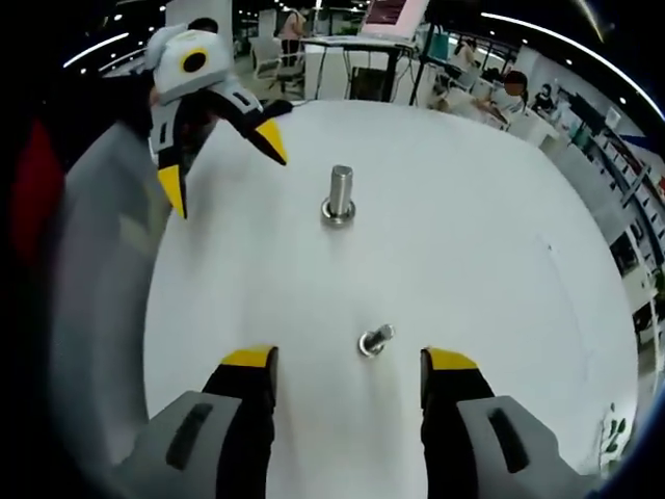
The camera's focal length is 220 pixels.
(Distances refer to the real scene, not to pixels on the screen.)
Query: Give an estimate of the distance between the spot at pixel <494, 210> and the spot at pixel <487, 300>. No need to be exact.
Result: Approx. 0.17 m.
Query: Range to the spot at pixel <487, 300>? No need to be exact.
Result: Approx. 0.20 m.
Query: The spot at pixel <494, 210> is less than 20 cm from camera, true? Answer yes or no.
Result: No.
